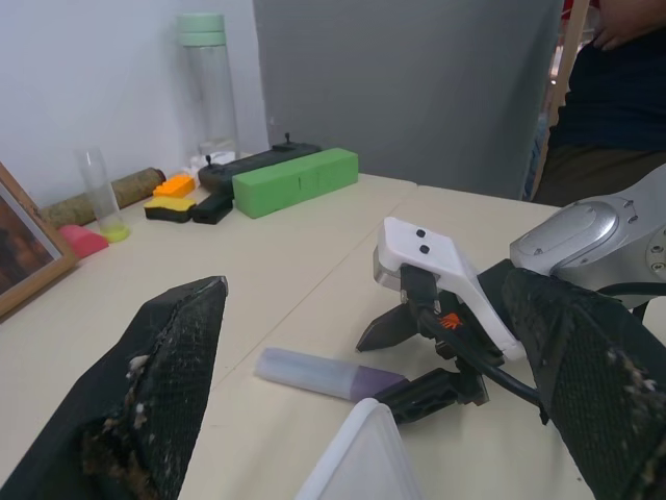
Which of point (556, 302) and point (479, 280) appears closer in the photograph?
point (556, 302)

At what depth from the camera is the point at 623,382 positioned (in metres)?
0.062

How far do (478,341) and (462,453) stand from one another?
7.4 cm

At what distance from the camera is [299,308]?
1.271 ft

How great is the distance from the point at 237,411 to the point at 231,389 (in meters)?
0.023

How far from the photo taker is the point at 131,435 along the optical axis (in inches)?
2.28

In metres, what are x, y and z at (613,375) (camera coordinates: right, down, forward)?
(0.044, 0.020, 0.064)

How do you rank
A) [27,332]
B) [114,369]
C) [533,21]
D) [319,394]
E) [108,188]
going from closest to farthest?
[114,369] < [319,394] < [27,332] < [108,188] < [533,21]

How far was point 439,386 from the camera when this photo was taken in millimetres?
246

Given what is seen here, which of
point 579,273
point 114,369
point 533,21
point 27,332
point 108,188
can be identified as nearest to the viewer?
point 114,369

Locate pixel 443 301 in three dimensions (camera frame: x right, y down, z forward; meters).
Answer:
(0.066, 0.030, 0.247)

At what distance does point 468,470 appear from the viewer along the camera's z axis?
0.790 ft

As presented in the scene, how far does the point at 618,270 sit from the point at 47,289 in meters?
0.516

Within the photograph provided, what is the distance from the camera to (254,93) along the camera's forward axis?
0.876 metres

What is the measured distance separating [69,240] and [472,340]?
1.549 feet

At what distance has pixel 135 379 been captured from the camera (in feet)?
0.197

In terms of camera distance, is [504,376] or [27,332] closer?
[504,376]

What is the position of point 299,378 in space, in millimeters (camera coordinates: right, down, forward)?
(-25, 95, 308)

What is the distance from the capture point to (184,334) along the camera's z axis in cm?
7.4

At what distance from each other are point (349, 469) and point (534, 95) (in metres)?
0.976

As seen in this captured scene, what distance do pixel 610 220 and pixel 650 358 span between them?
181 mm

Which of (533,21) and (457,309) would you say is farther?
(533,21)

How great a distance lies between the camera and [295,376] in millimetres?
310
